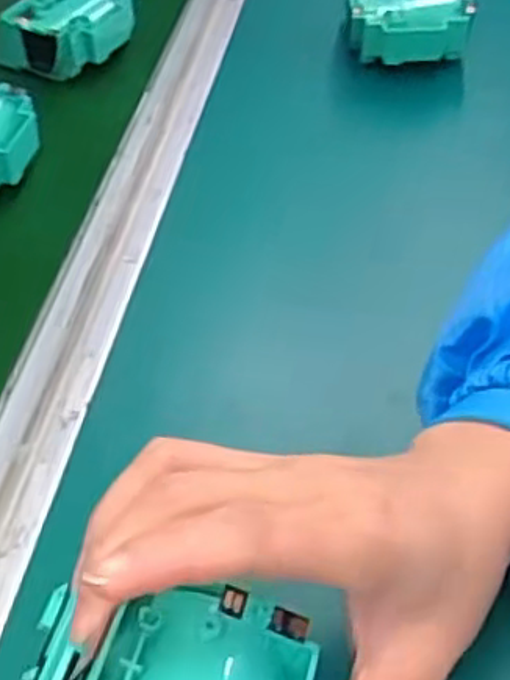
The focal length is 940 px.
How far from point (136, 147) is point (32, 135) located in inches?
2.40

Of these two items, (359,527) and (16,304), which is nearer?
(359,527)

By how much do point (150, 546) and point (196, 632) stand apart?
0.150 ft

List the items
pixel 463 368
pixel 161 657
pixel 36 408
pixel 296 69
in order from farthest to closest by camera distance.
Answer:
pixel 296 69 → pixel 36 408 → pixel 463 368 → pixel 161 657

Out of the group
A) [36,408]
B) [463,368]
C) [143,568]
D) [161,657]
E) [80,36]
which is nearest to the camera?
[143,568]

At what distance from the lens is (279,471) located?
0.259m

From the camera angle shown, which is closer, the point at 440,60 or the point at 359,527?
the point at 359,527

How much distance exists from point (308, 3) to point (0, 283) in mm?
367

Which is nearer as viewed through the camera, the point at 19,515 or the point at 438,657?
the point at 438,657

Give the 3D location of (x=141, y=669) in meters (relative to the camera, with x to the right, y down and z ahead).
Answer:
(-0.028, 0.080, 0.239)

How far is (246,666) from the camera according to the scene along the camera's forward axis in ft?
0.810

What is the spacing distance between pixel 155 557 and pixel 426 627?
87mm

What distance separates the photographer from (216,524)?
0.220 m

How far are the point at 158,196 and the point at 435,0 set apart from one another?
0.719 ft

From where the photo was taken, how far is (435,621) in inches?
10.23

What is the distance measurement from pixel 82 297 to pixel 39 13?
230 mm

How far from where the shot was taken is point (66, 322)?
1.479 ft

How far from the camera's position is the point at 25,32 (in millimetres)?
573

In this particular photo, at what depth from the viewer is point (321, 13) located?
0.835m

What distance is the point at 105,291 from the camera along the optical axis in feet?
1.528

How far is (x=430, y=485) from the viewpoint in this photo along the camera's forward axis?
0.878 ft

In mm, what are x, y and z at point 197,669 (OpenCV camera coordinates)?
(-14, 81, 243)

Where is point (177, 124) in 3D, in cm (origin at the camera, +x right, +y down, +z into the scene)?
(-4.5, -12.6, 54.0)
